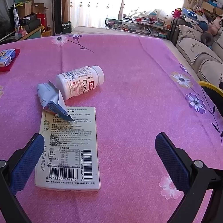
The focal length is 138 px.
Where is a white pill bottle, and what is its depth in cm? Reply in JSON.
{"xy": [80, 82], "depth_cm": 22.7}
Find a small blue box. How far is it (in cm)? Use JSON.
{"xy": [2, 57], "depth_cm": 29.9}
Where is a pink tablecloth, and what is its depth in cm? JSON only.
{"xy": [133, 106], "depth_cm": 24.8}
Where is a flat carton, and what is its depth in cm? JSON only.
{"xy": [69, 146], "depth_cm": 15.3}
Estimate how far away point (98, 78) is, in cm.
24.8
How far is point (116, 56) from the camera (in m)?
0.381
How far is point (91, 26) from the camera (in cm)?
258.0
